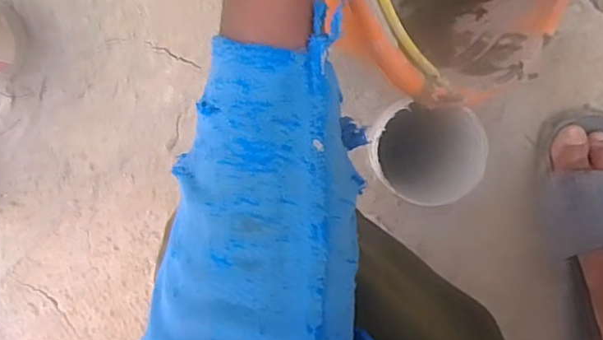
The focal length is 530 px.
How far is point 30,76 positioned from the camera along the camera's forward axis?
1.855 feet

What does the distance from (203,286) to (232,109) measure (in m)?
0.084

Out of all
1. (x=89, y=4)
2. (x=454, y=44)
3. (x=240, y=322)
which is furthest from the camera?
(x=89, y=4)

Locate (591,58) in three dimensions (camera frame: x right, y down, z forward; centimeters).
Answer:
(29.5, -11.7, 60.3)

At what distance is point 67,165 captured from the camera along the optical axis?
59.0cm

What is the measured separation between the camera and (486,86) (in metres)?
0.416

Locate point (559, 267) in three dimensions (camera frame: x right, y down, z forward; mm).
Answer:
(261, 98, 614)

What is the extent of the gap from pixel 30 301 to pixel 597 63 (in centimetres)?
68.4

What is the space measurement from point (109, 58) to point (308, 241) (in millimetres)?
425

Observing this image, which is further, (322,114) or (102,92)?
(102,92)

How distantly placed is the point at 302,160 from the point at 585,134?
456 millimetres

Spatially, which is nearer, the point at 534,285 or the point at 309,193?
the point at 309,193

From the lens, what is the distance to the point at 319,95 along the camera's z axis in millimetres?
243

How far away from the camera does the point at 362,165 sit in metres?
0.614

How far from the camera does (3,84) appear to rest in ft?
1.814

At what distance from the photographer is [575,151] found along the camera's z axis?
1.946ft

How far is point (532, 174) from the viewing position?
2.031 ft

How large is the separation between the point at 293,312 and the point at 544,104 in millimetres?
462

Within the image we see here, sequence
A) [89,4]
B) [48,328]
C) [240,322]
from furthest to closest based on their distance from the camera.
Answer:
[48,328], [89,4], [240,322]

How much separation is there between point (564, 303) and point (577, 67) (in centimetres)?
24.6

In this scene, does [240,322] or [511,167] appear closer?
[240,322]

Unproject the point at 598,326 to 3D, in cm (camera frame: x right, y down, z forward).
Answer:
(28.0, 14.8, 58.2)

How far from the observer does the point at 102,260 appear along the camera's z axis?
2.005 feet
